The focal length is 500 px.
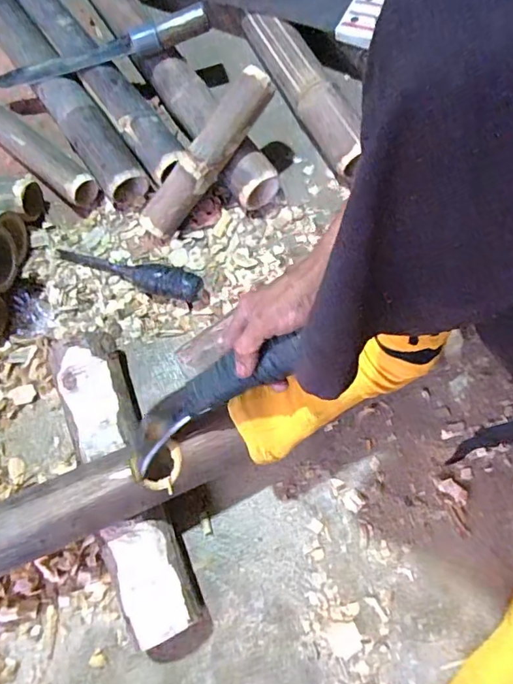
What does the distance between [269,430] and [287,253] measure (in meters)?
0.252

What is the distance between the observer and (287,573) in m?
0.527

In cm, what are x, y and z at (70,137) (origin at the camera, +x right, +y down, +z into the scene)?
(-24.8, -27.3, 63.7)

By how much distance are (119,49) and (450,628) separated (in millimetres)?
763

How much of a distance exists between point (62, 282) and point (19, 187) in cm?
12.8

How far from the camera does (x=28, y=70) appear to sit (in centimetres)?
66.1

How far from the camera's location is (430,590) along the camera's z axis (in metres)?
0.519

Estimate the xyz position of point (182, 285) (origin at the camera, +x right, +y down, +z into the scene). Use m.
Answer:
(-0.087, -0.067, 0.579)

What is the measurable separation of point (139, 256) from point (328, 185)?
261mm

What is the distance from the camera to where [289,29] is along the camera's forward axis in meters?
0.661

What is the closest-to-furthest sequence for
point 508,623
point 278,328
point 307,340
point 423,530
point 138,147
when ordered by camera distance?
point 307,340, point 278,328, point 508,623, point 423,530, point 138,147

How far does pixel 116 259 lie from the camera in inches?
24.52

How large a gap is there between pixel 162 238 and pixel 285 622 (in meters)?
0.437

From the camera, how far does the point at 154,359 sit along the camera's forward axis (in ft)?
1.943

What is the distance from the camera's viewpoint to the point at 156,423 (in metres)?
0.469

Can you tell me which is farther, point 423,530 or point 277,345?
point 423,530

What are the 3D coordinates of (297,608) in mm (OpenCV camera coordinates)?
(38, 258, 516)

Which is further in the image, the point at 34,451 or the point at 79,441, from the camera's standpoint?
the point at 34,451

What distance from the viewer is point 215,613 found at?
51.6 cm

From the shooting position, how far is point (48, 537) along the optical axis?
440 mm

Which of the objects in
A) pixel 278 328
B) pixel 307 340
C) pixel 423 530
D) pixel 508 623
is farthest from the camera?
pixel 423 530

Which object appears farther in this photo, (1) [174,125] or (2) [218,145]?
(1) [174,125]

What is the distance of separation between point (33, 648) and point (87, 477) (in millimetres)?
197
